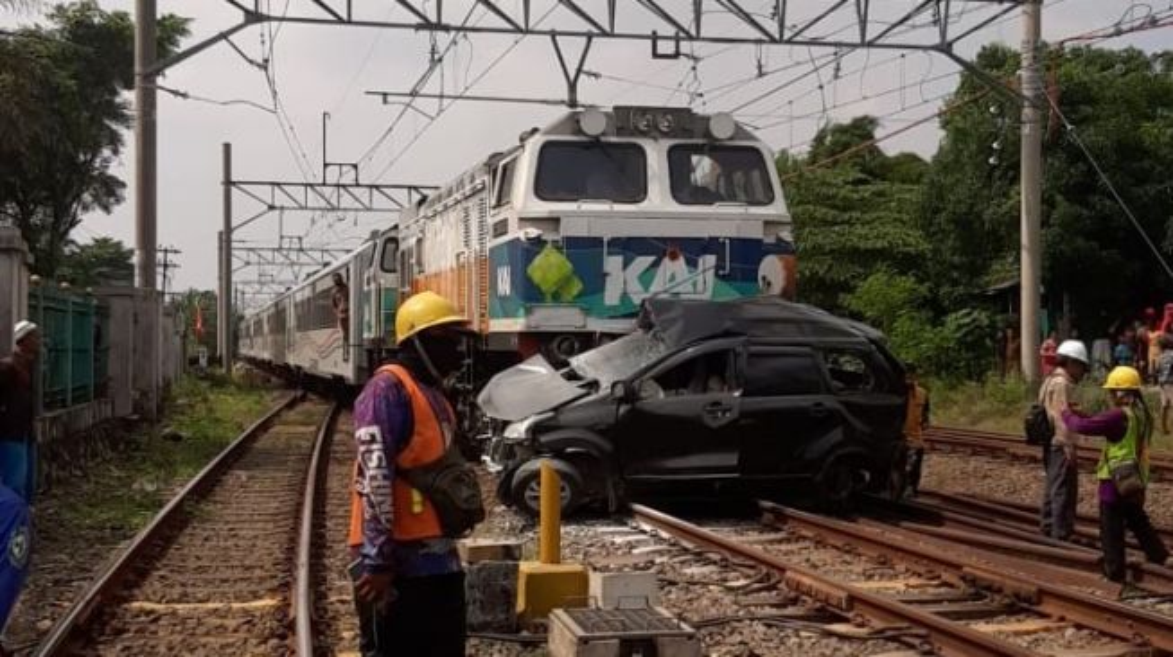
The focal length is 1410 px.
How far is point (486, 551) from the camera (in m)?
7.578
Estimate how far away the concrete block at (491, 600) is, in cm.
734.8
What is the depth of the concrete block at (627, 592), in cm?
713.7
